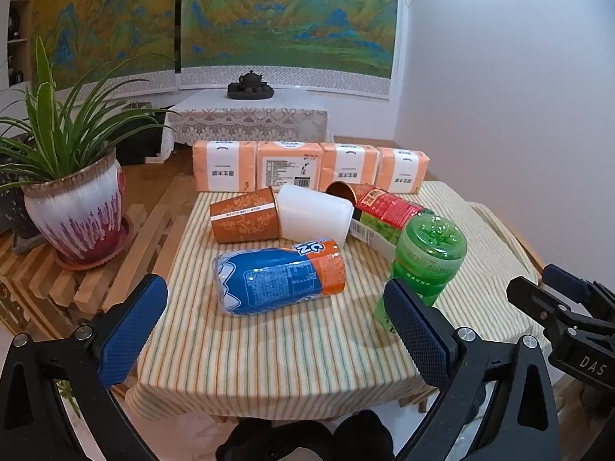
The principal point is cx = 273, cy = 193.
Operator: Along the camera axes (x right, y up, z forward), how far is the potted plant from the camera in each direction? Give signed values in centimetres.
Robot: (-24.7, -2.2, 25.2)
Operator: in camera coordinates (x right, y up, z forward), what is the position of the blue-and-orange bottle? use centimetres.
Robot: (0.5, -7.6, 23.7)
